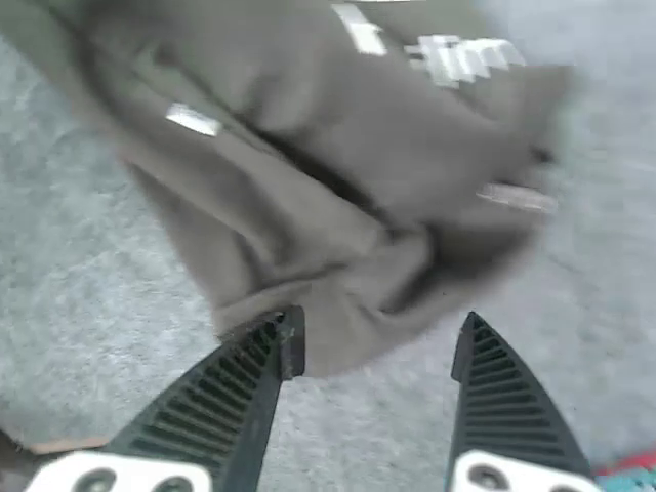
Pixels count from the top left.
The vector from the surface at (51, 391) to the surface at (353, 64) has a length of 22.6 cm.
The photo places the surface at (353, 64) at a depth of 17.4 cm.
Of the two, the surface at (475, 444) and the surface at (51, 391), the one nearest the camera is the surface at (475, 444).
